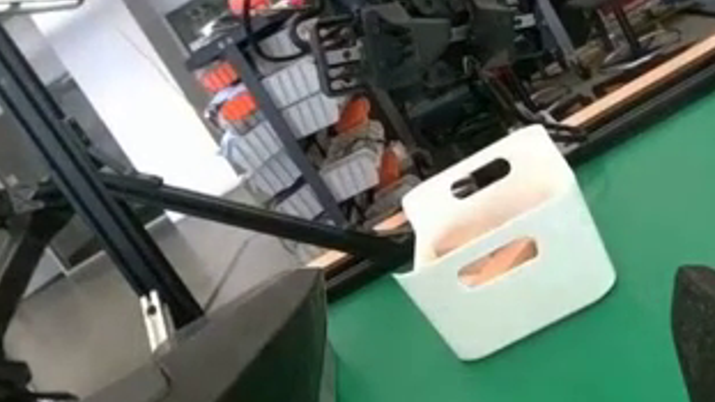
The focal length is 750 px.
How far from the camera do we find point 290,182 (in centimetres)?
291.7

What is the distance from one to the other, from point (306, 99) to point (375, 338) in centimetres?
222.4

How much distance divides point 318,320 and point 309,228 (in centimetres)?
65.6

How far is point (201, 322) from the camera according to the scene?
717 millimetres

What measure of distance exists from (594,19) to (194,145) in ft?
9.273

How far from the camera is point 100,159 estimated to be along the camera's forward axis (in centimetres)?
75.2

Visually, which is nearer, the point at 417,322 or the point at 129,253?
the point at 417,322

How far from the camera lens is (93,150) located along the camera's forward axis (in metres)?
0.756

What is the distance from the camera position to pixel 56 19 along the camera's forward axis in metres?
5.116

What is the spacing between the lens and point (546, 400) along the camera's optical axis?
0.429 metres

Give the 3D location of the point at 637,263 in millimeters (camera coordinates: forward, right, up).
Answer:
(503, 195, -43)

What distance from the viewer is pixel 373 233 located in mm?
756

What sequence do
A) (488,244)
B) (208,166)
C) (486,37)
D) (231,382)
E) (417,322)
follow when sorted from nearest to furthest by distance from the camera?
(231,382), (488,244), (486,37), (417,322), (208,166)

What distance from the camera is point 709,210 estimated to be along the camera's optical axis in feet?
1.676

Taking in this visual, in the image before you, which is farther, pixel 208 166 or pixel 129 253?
pixel 208 166

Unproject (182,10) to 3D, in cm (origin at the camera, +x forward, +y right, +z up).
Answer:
(502.2, -115.5, 127.8)

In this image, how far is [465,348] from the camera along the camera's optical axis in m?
0.502

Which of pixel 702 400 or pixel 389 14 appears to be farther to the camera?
pixel 389 14

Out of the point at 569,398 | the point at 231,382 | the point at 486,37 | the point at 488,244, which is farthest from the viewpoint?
the point at 486,37

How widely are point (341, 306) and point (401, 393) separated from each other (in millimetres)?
233

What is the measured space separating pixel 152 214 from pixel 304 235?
17.4 centimetres

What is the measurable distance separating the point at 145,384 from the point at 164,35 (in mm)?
5277

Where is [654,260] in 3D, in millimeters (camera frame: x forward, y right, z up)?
(494, 204, -41)
